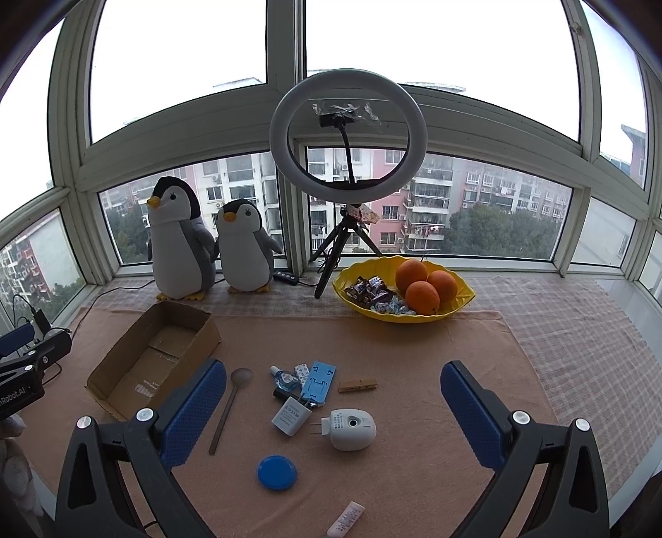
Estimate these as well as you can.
- camera range gap point column 519, row 250 over the blue phone stand at column 317, row 381 (cm): 28.9
- farther from lens, the wooden clothespin at column 357, row 386 or the white charger at column 290, row 417: wooden clothespin
- farther from viewpoint the blue round lid at column 276, row 472 vs the small blue bottle at column 285, row 379: small blue bottle
- closer to camera (point column 430, row 198 vs the spoon at column 230, row 404): spoon at column 230, row 404
- greater camera distance (point column 128, row 398, point column 183, row 247): point column 183, row 247
- point column 166, row 367 depth (from camera) (cm): 39.3
